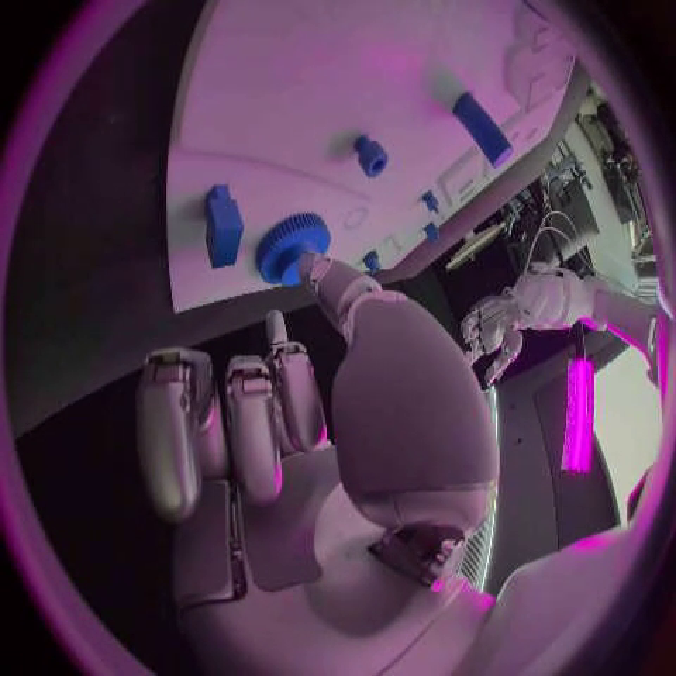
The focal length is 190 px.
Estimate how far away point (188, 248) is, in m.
0.086
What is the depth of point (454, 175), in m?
0.149
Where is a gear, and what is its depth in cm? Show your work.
Position in the image: (292, 249)
Endpoints: (263, 279), (319, 217)
Apparent span = √((319 − 263)² + (279 − 217)²) = 84 px
Actual span ≈ 5.4 cm
Distance = focal length × actual span / apparent span = 190 × 5.4 / 84 = 12.2 cm
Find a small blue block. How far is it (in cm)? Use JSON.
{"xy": [224, 227], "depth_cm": 6.6}
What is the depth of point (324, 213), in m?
0.133
